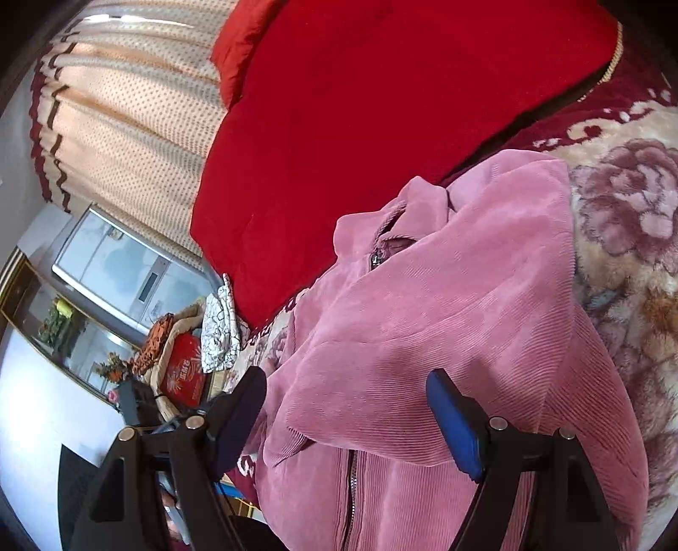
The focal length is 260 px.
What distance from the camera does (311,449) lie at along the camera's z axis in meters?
0.209

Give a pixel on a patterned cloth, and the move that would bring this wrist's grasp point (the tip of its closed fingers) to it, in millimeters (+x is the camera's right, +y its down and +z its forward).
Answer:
(220, 331), offset (-463, 86, 767)

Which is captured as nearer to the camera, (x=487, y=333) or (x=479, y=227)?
(x=487, y=333)

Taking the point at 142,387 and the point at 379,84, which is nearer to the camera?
the point at 142,387

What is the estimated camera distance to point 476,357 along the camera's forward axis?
0.419 feet

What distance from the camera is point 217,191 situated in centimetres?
71.7

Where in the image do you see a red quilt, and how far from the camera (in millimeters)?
[382, 105], 313 millimeters

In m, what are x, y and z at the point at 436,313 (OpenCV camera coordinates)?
(0.061, 0.010, 0.165)

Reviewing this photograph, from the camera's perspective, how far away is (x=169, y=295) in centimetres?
125.7

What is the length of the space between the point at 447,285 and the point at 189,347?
1073 mm

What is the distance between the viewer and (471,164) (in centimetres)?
27.0

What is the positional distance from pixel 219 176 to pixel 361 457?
0.810 metres

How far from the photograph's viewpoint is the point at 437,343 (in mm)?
155

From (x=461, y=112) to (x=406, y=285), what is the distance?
26.2 centimetres

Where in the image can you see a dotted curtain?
(127,105)

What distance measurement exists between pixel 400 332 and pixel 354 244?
0.571 ft

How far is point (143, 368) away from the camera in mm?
819

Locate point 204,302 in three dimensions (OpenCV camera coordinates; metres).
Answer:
(-0.680, 0.019, 1.145)

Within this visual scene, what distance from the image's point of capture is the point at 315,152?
43.7 cm

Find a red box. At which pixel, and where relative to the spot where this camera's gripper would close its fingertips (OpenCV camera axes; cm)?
(182,373), offset (-65.7, 26.7, 75.3)
